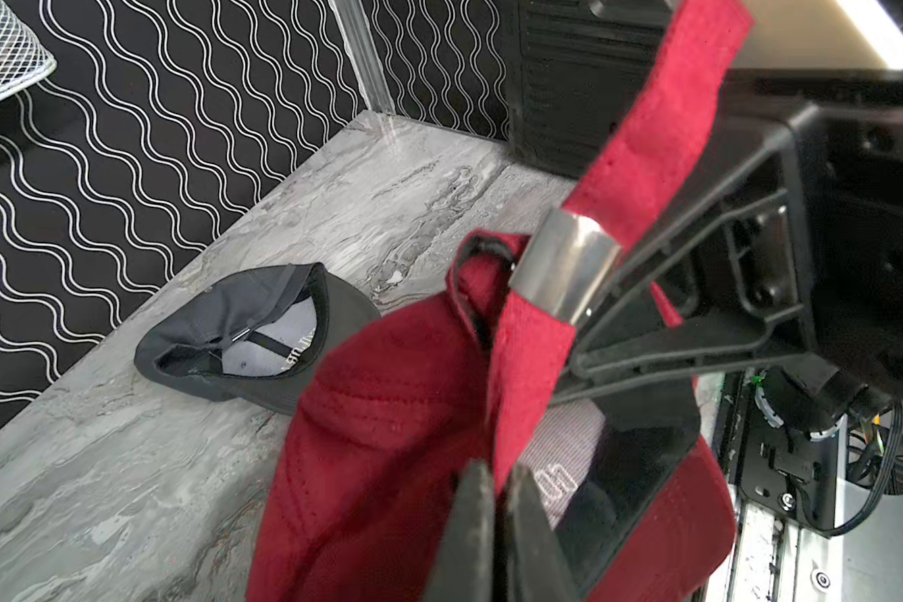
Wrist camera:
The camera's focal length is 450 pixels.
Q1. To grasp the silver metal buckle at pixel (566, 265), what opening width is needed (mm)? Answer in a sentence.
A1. In reality, the silver metal buckle at pixel (566, 265) is 17 mm wide.

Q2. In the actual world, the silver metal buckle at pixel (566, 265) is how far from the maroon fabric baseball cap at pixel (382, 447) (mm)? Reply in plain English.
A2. Straight-line distance, the silver metal buckle at pixel (566, 265) to the maroon fabric baseball cap at pixel (382, 447): 77 mm.

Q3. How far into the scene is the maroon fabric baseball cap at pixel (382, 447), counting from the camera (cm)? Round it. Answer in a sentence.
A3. The maroon fabric baseball cap at pixel (382, 447) appears at a camera distance of 13 cm.

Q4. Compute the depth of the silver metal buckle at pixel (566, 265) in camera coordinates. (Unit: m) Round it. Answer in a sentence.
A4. The camera is separated from the silver metal buckle at pixel (566, 265) by 0.09 m.

